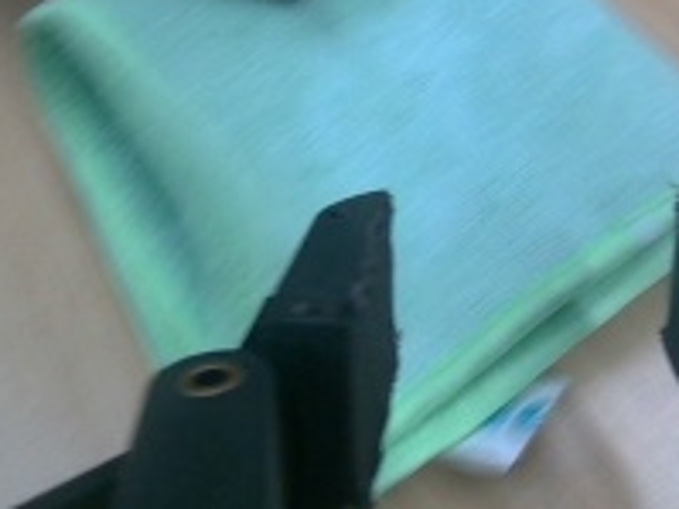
Is the spot at (677,169) further back in the scene than the spot at (544,507)? -> no
Is the spot at (438,107) further back in the scene than the spot at (448,442)? -> yes
distance camera the spot at (417,124) -> 14.9 cm
